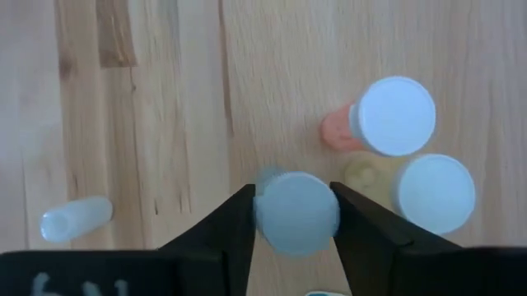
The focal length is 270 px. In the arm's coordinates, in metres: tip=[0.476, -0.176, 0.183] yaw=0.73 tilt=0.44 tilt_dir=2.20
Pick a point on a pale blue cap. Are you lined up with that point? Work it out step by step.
Pale blue cap: at (296, 213)
Going straight down, the gripper lands at: (291, 195)
Error right in the image ≈ -0.002 m
Error up in the image ≈ -0.004 m
Image right, in the arm's axes = (cos(yaw), sin(yaw)) = (cos(0.73), sin(0.73)) = (0.745, 0.667)
Image up, in the arm's axes = (-sin(yaw), cos(yaw)) = (-0.667, 0.745)
Move = error right × image right + error up × image up = -0.002 × (0.745, 0.667) + (-0.004) × (-0.667, 0.745) = (0.001, -0.004) m
New position = tip + move = (0.476, -0.176) + (0.001, -0.004) = (0.477, -0.180) m
Distance to move = √(0.001² + (-0.004)²) = 0.004 m
Lined up (within 0.02 m)? 0.004 < 0.02, so yes
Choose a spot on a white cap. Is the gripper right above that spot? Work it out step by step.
White cap: at (435, 194)
Going straight down, the gripper lands at: (291, 195)
Error right in the image ≈ 0.046 m
Error up in the image ≈ 0.002 m
Image right, in the arm's axes = (cos(yaw), sin(yaw)) = (cos(0.73), sin(0.73)) = (0.745, 0.667)
Image up, in the arm's axes = (-sin(yaw), cos(yaw)) = (-0.667, 0.745)
Move = error right × image right + error up × image up = 0.046 × (0.745, 0.667) + 0.002 × (-0.667, 0.745) = (0.033, 0.032) m
New position = tip + move = (0.476, -0.176) + (0.033, 0.032) = (0.509, -0.144) m
Distance to move = √(0.033² + 0.032²) = 0.046 m
Lined up (within 0.02 m)? 0.046 ≥ 0.02, so no
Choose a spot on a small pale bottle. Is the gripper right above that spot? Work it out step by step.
Small pale bottle: at (76, 219)
Going straight down, the gripper lands at: (291, 195)
Error right in the image ≈ -0.170 m
Error up in the image ≈ -0.033 m
Image right, in the arm's axes = (cos(yaw), sin(yaw)) = (cos(0.73), sin(0.73)) = (0.745, 0.667)
Image up, in the arm's axes = (-sin(yaw), cos(yaw)) = (-0.667, 0.745)
Move = error right × image right + error up × image up = -0.170 × (0.745, 0.667) + (-0.033) × (-0.667, 0.745) = (-0.105, -0.138) m
New position = tip + move = (0.476, -0.176) + (-0.105, -0.138) = (0.371, -0.314) m
Distance to move = √((-0.105)² + (-0.138)²) = 0.173 m
Lined up (within 0.02 m)? 0.173 ≥ 0.02, so no
